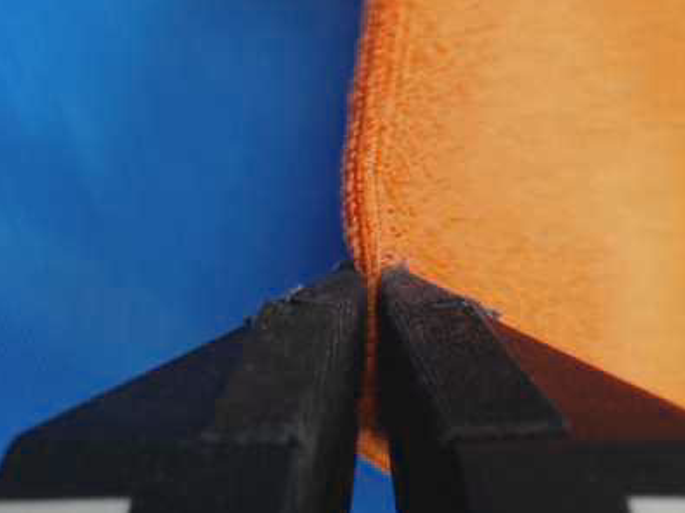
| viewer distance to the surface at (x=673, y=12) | 0.205 metres |
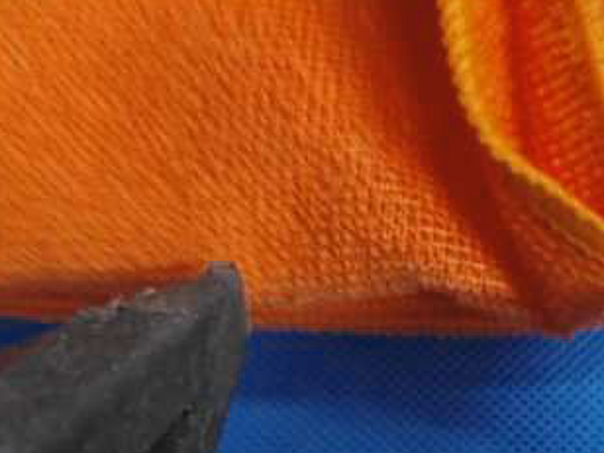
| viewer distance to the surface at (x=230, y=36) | 0.158 metres |
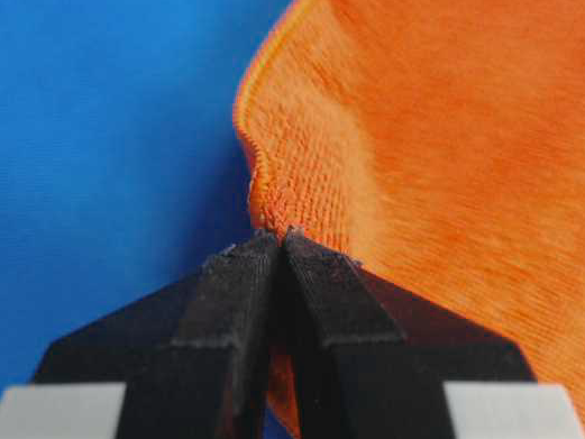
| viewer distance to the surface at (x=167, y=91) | 0.247 metres |
